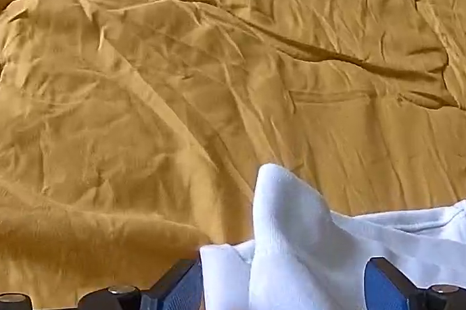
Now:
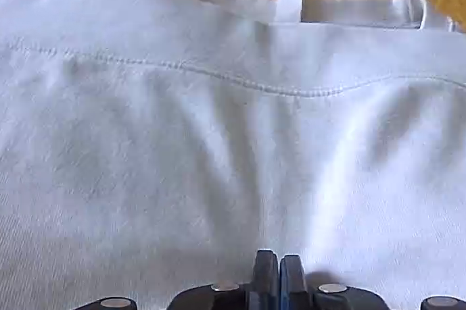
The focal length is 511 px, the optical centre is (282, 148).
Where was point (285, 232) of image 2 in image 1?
out of view
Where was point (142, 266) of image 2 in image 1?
out of view
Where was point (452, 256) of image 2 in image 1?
out of view
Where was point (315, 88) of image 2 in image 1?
out of view
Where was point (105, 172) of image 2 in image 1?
out of view
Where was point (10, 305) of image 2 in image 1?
out of view
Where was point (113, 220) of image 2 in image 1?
out of view
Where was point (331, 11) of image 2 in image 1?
out of view
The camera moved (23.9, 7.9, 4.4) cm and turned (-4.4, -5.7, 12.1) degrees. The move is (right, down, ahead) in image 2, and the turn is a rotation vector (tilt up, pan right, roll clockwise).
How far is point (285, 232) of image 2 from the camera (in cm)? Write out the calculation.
Match in image 1: out of view, so can't triangulate
Depth by eye ~ 17.1 cm
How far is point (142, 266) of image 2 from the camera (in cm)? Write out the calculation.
Match in image 1: out of view, so can't triangulate
Depth by eye ~ 14.4 cm
